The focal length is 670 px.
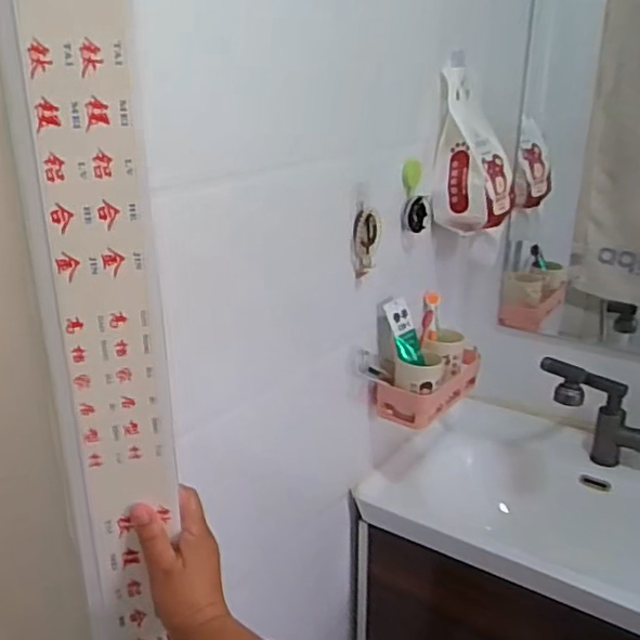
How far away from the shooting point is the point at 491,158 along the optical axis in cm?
131.2

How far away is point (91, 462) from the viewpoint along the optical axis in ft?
1.62

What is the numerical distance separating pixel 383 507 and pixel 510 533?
0.32 meters

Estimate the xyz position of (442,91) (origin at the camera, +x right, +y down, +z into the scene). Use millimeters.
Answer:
(218, -412, 1241)

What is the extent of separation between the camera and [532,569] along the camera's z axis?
108.2 cm

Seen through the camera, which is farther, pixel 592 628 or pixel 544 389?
pixel 544 389

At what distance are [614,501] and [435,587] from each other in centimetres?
40.4

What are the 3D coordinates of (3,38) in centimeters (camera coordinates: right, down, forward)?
(-18.7, -16.7, 38.9)

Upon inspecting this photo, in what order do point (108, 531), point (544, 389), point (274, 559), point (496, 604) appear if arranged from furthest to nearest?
point (544, 389) → point (274, 559) → point (496, 604) → point (108, 531)

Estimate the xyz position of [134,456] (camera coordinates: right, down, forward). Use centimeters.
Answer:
(-14.4, 10.6, 50.6)

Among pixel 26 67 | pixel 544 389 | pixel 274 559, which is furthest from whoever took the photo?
pixel 544 389

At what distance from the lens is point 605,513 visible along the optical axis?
1.34m

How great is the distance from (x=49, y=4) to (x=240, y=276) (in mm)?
1309

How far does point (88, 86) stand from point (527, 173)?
3.879ft

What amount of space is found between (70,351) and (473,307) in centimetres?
124.6

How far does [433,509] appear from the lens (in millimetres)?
1380

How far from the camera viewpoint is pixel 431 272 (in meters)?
1.35

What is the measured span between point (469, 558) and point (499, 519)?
0.770 ft

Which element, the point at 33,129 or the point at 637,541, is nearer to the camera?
the point at 33,129

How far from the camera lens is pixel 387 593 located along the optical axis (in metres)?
1.31

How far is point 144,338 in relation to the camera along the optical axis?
0.48 metres

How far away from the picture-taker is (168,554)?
0.52 meters

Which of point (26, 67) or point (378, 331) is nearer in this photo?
point (26, 67)
